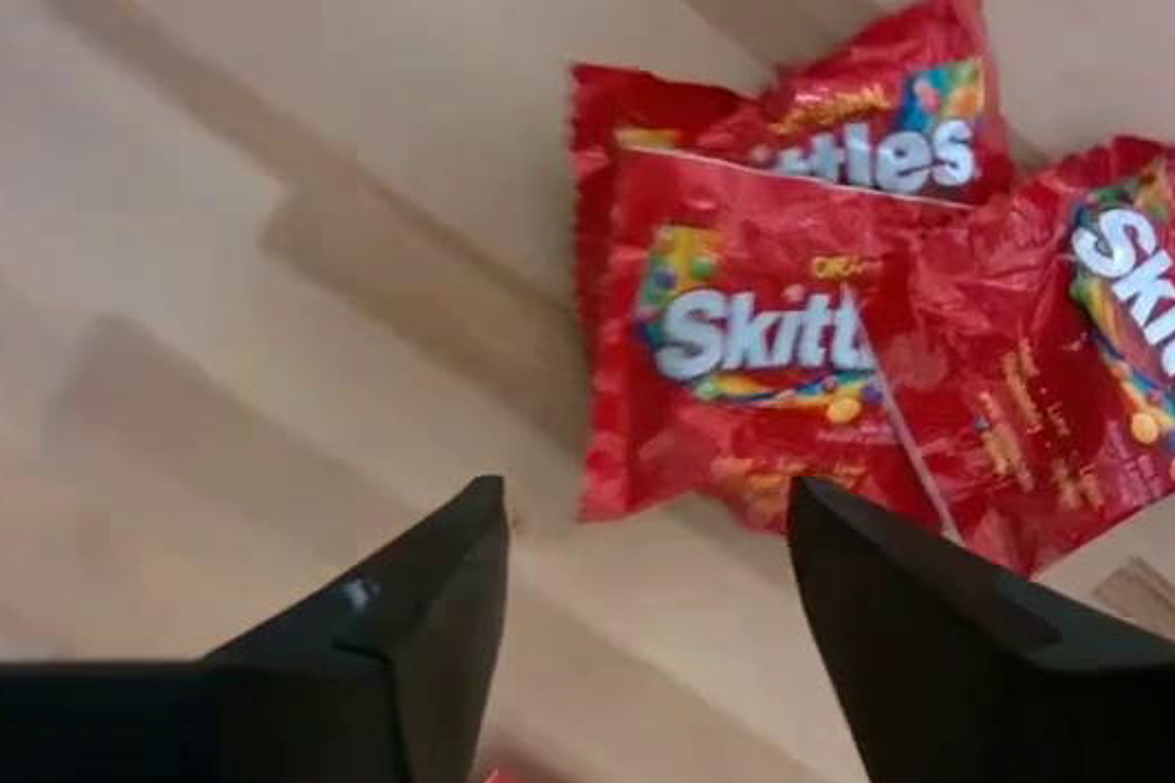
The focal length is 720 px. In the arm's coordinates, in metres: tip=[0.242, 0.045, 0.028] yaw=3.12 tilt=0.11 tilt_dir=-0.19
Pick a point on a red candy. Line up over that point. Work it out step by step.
Red candy: at (1061, 316)
Going straight down, the gripper lands at: (671, 446)
Gap right in the image ≈ 0.069 m
Gap up in the image ≈ 0.023 m
Image right, in the arm's axes = (cos(yaw), sin(yaw)) = (cos(3.12), sin(3.12)) = (-1.000, 0.022)
Image up, in the arm's axes = (-sin(yaw), cos(yaw)) = (-0.022, -1.000)
Move = gap right × image right + gap up × image up = 0.069 × (-1.000, 0.022) + 0.023 × (-0.022, -1.000) = (-0.070, -0.021) m
New position = tip + move = (0.242, 0.045) + (-0.070, -0.021) = (0.172, 0.024) m
Distance to move = √((-0.070)² + (-0.021)²) = 0.073 m
Lined up before moving (within 0.02 m)? 0.073 ≥ 0.02, so no
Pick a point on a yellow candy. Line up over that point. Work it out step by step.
Yellow candy: at (1145, 426)
Going straight down, the gripper lands at: (671, 446)
Gap right in the image ≈ 0.086 m
Gap up in the image ≈ 0.005 m
Image right, in the arm's axes = (cos(yaw), sin(yaw)) = (cos(3.12), sin(3.12)) = (-1.000, 0.022)
Image up, in the arm's axes = (-sin(yaw), cos(yaw)) = (-0.022, -1.000)
Move = gap right × image right + gap up × image up = 0.086 × (-1.000, 0.022) + 0.005 × (-0.022, -1.000) = (-0.086, -0.003) m
New position = tip + move = (0.242, 0.045) + (-0.086, -0.003) = (0.156, 0.042) m
Distance to move = √((-0.086)² + (-0.003)²) = 0.086 m
Lined up before moving (within 0.02 m)? 0.086 ≥ 0.02, so no
